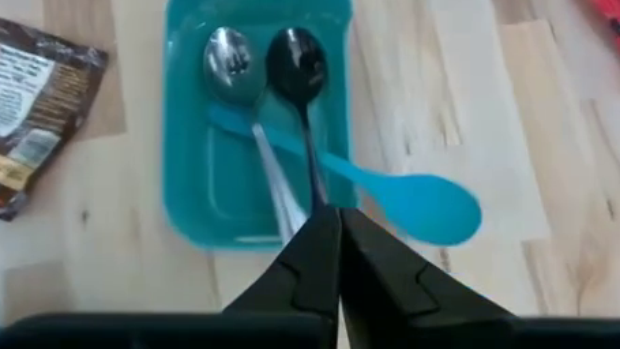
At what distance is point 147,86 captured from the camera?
0.292m

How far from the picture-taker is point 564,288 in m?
0.295

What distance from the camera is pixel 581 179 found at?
0.302 metres

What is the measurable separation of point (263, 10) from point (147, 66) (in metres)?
0.087

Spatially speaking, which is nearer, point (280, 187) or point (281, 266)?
point (281, 266)

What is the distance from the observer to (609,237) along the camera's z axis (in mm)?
299

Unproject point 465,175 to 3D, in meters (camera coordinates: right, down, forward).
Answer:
(0.103, 0.000, 0.298)

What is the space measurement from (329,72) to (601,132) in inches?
7.56

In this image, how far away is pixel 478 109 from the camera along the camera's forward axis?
30.3 centimetres

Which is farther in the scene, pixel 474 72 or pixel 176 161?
pixel 474 72

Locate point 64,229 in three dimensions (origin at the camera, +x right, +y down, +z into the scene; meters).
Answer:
(-0.157, 0.035, 0.280)

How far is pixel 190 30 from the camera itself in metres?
0.264

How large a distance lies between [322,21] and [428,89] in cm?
8.7

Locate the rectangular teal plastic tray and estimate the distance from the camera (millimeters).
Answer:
[190, 196], 255 millimeters

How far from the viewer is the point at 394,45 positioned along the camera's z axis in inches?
11.95

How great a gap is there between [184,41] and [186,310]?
0.166 metres

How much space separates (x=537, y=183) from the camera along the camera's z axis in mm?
300

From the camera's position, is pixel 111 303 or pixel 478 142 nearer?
pixel 111 303
